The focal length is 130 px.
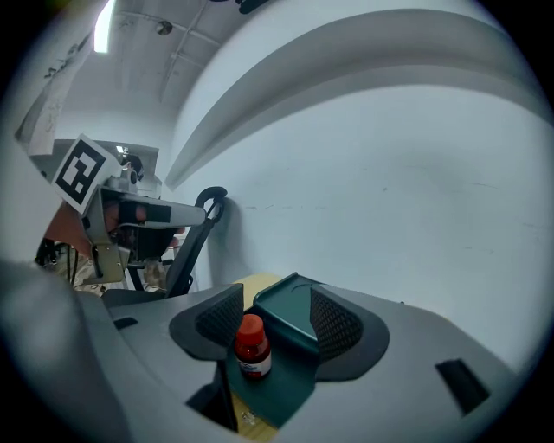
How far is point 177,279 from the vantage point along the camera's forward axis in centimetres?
35.1

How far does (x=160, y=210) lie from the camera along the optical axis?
11.1 centimetres

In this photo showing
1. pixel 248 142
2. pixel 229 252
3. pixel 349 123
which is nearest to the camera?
pixel 349 123

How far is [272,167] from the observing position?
459mm

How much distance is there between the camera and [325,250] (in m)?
0.342

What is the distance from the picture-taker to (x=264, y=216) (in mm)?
487

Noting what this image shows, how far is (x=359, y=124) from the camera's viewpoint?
265 millimetres

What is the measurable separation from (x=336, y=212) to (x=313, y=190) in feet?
0.293

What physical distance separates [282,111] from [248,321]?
61.4 cm

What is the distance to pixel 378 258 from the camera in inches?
10.08

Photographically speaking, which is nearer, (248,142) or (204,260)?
(248,142)

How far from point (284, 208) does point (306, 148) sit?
8.11 inches

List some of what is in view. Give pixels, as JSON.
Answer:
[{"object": "green box", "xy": [291, 381]}, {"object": "bottle", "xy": [252, 345]}]

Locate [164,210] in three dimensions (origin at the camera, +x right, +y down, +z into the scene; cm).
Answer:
(-11.9, -1.1, 11.5)

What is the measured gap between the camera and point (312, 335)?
0.152 metres

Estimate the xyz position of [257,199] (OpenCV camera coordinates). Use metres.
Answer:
(-0.075, -0.083, 0.509)

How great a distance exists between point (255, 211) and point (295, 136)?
313 mm

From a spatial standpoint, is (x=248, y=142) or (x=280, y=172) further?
(x=248, y=142)
